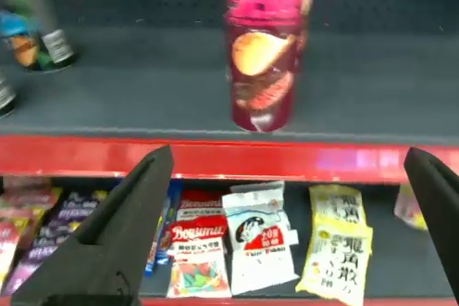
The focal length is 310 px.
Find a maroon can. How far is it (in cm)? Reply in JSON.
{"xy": [264, 21], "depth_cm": 23.6}
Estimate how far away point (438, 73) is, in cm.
43.7
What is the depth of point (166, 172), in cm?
11.9
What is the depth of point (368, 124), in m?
0.334
